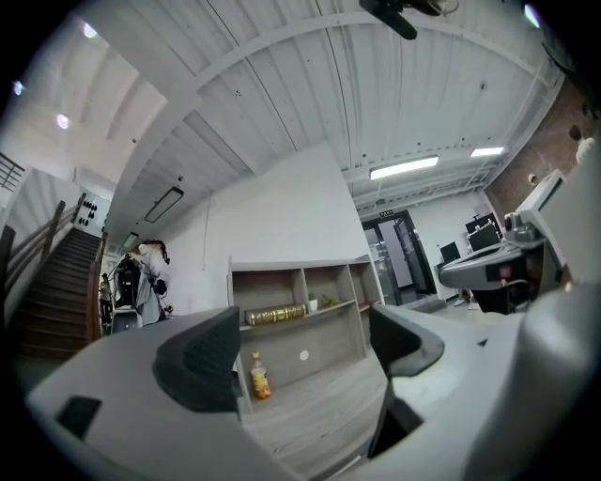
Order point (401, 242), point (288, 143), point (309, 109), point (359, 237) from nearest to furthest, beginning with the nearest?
point (359, 237) < point (309, 109) < point (288, 143) < point (401, 242)

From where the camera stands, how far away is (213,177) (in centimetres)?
184.8

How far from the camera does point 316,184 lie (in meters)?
1.42

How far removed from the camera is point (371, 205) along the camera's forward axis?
10.382 ft

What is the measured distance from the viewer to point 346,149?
5.881 ft

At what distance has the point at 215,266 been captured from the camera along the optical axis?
5.078 ft

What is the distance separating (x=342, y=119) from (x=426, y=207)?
3.58m

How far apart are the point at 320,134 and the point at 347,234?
4.433 feet

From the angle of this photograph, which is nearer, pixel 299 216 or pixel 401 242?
pixel 299 216

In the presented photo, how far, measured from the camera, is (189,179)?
5.713ft

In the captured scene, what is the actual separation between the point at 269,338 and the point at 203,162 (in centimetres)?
218.2

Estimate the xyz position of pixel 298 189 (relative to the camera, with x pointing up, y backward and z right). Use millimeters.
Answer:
(538, -1482, -51)

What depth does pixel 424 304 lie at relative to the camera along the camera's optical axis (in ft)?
8.25

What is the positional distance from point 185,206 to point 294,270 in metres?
2.78

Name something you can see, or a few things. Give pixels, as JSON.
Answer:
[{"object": "white slatted ceiling", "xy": [311, 85]}, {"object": "staircase", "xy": [56, 290]}]

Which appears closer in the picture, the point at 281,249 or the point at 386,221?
the point at 281,249

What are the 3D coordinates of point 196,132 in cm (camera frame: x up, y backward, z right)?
(123.2, -118.0, -123.1)

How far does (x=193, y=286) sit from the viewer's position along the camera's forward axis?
1602 millimetres
